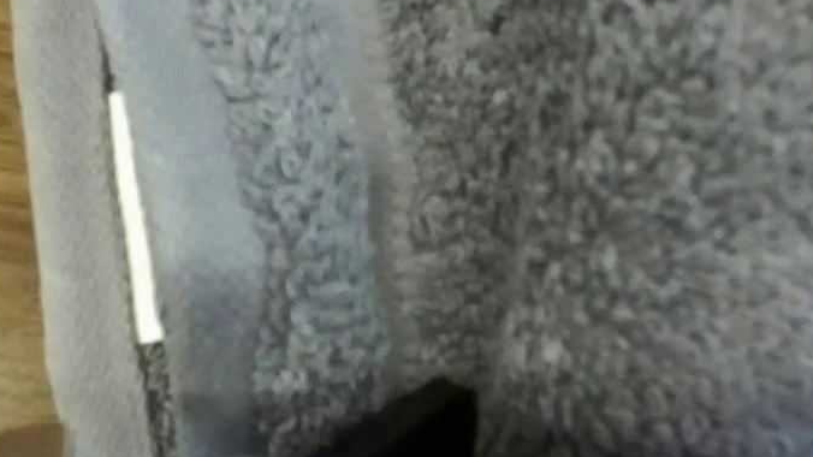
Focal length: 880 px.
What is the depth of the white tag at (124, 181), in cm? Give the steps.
Physical size ≈ 4.1 cm
Endpoints: (110, 92), (151, 343)
Apparent size = √((151 − 110)² + (343 − 92)²) = 254 px
Distance = focal length × physical size / apparent size = 880 × 4.1 / 254 = 14.2 cm
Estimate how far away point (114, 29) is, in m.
0.136
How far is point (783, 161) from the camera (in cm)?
12.9
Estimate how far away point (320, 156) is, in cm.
13.8
